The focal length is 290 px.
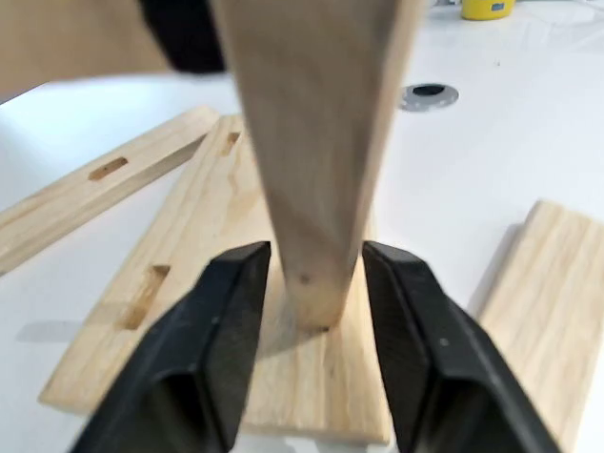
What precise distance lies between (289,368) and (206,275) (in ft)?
0.181

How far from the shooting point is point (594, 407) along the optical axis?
0.094m

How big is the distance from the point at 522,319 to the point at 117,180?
0.279 meters

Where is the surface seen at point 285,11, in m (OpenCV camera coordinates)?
(-0.002, -0.026, 0.037)

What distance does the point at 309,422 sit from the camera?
9.2 centimetres

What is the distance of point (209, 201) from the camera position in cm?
18.7

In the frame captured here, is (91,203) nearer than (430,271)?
No

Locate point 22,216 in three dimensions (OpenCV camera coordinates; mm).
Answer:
(-204, -7, 213)

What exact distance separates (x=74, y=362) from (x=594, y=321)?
213 mm

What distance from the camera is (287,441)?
100 millimetres

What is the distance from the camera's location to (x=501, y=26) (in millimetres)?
390

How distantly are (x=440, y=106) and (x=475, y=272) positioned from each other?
0.184 metres

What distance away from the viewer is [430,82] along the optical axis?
30.5cm

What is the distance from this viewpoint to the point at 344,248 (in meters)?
0.068

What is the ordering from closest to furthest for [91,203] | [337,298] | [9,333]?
[337,298], [9,333], [91,203]

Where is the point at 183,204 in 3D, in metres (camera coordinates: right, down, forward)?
(-0.077, -0.014, 0.191)

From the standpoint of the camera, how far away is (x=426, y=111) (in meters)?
0.265

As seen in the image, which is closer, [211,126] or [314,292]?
[314,292]

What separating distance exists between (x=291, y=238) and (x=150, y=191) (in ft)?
0.746

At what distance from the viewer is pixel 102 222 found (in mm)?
234

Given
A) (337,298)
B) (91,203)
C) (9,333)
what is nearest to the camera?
(337,298)

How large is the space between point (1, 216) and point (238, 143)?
18.0 cm
